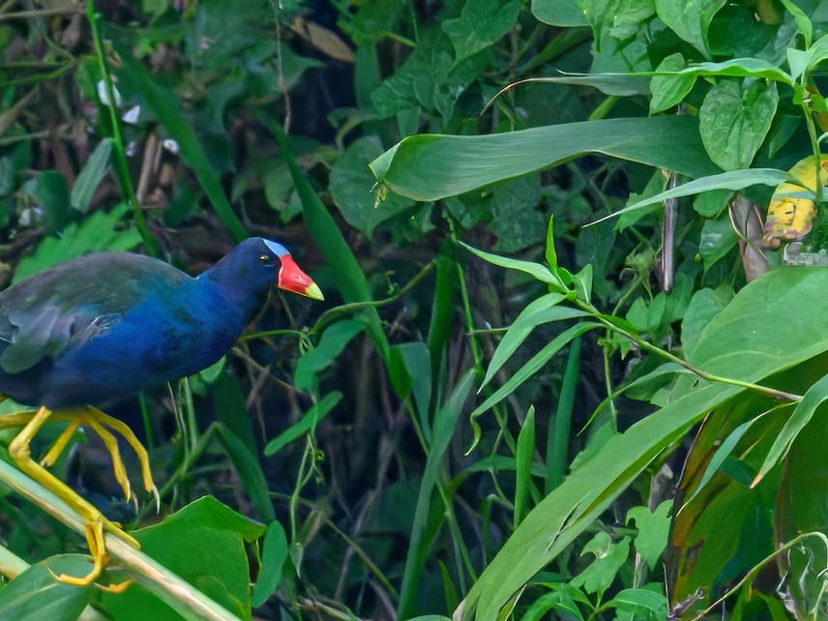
> Give me the direct distance from the broad green leaf located at (538, 151) to the purple gallinule located at (106, 348). Reply in plain English.
The distance separating the broad green leaf located at (538, 151) and the purple gallinule located at (106, 348) is roughly 328 millimeters.
> Please tell me the depth of the purple gallinule located at (106, 348) as seen from the camera. Reply in plain English.
Seen from the camera, the purple gallinule located at (106, 348) lies at a depth of 1100 millimeters.
